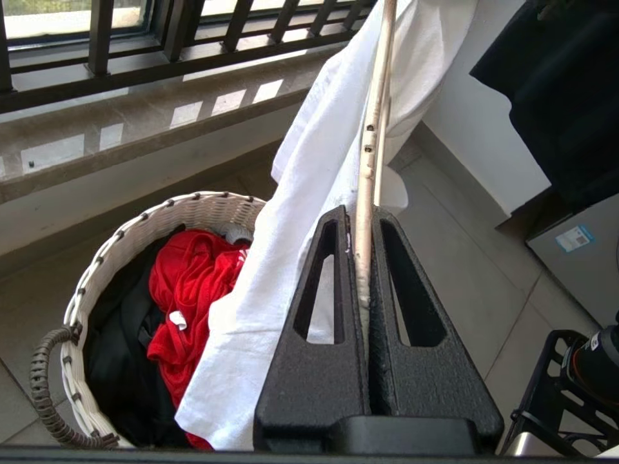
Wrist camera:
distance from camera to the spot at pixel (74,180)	26 in
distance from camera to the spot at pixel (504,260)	54 in
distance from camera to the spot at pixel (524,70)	28 in
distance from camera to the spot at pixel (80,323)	18 in
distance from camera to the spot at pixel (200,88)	31 in
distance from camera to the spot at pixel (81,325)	18 in
